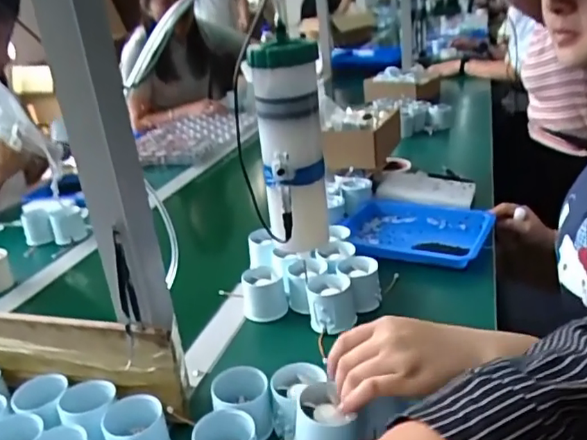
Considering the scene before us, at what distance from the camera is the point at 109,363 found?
0.54 m

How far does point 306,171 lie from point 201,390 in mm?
275

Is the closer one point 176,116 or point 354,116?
point 354,116

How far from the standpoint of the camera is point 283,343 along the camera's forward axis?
70.8cm

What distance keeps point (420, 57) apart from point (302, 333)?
2167 mm

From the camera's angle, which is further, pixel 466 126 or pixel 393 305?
pixel 466 126

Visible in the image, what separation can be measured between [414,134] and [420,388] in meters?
1.17

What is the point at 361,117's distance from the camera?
111.2 cm

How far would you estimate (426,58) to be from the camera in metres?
2.68

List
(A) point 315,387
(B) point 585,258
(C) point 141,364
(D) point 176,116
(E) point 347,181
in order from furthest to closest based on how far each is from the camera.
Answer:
(D) point 176,116 → (E) point 347,181 → (B) point 585,258 → (C) point 141,364 → (A) point 315,387

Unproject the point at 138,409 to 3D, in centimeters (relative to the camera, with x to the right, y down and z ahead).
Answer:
(-14.2, 17.4, 51.2)

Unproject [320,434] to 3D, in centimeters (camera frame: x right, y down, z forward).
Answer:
(2.1, 16.6, 43.1)

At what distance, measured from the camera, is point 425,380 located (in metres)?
0.41

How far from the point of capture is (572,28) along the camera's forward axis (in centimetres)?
62.2

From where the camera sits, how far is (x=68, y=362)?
1.819 ft

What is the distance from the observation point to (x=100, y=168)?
46.1 cm

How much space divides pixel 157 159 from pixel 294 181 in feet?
3.36

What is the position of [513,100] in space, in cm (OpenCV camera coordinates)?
(88.8, -48.3, 224.7)

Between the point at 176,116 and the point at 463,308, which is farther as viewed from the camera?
the point at 176,116

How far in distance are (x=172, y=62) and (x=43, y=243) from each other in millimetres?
1205

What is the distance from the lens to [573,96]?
1.52 m

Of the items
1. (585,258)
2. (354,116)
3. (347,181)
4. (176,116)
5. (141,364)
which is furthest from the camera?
(176,116)
